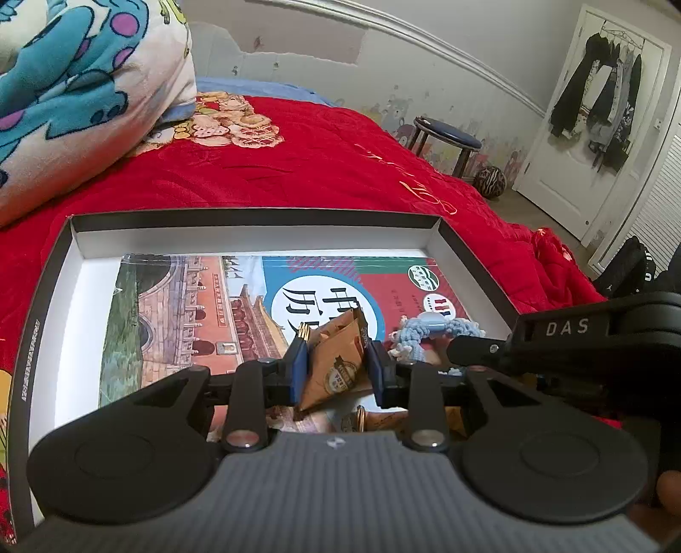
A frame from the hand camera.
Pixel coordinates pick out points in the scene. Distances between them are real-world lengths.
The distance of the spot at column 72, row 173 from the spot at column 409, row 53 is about 1438 mm.
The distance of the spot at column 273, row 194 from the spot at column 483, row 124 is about 1995 mm.
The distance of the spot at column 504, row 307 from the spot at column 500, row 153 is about 2381 mm.
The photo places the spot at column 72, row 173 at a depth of 217 mm.
